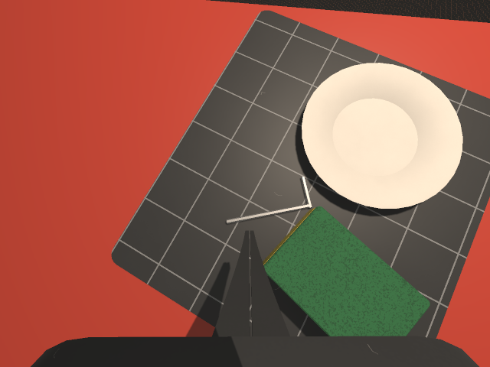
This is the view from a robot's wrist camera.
* **gripper translation to the plate at column 382, row 135:** Right by 0.127m / up by 0.062m / forward by 0.088m
* **gripper translation to the sponge at column 342, row 280:** Right by 0.070m / down by 0.044m / forward by 0.016m
* **gripper translation to the surface at column 84, row 279:** Left by 0.152m / down by 0.068m / forward by 0.051m
* **gripper translation to the surface at column 212, row 158:** Left by 0.036m / up by 0.040m / forward by 0.091m
* **gripper translation to the surface at column 474, row 22:** Right by 0.235m / up by 0.178m / forward by 0.137m
* **the hex key at column 279, row 210 approach depth from fingertips:** 0.065m
